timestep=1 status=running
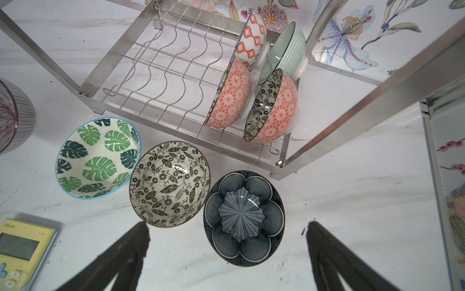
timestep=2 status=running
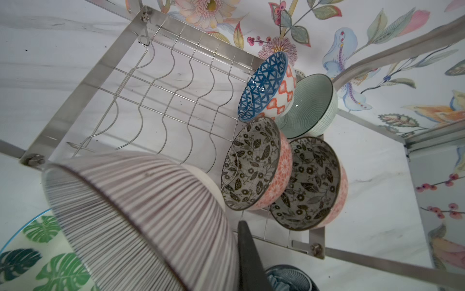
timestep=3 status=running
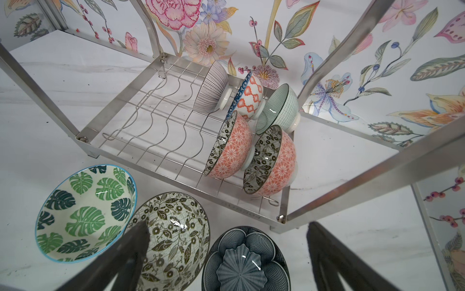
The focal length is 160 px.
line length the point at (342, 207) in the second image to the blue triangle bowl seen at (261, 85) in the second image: 0.222m
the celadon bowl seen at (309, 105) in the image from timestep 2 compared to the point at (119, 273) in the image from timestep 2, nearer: the point at (119, 273) in the image from timestep 2
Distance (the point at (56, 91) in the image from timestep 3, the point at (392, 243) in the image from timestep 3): 0.799m
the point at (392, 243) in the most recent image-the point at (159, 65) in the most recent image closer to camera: the point at (392, 243) in the most recent image
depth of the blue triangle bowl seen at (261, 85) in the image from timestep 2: 0.313m
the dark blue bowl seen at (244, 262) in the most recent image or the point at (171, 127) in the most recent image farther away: the point at (171, 127) in the most recent image
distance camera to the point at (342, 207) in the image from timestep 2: 0.176m
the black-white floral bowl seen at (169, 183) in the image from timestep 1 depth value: 0.283m
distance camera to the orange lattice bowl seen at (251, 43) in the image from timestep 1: 0.274m
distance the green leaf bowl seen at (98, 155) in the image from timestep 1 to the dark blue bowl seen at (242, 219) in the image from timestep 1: 0.273m
